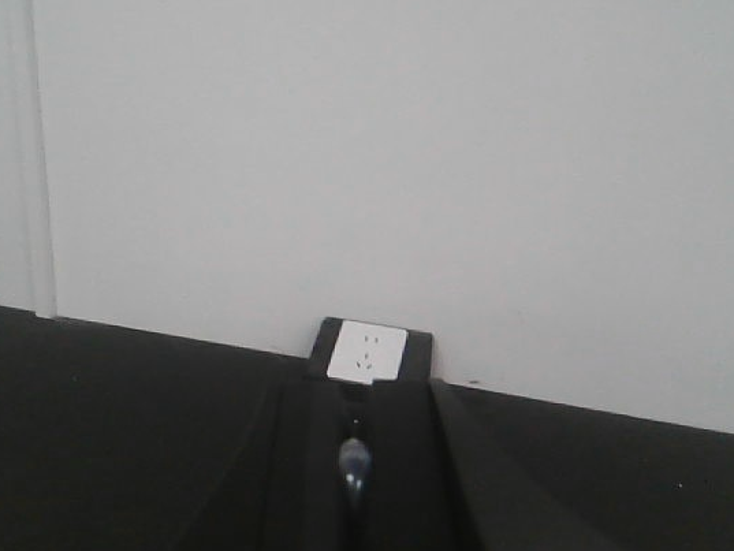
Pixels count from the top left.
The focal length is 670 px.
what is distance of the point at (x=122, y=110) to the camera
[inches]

Its depth is about 34.1 inches.

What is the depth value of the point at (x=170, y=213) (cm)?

About 90.1 centimetres from the camera.

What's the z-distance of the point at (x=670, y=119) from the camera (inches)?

Roughly 28.4 inches from the viewpoint.

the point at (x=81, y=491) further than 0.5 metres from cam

yes

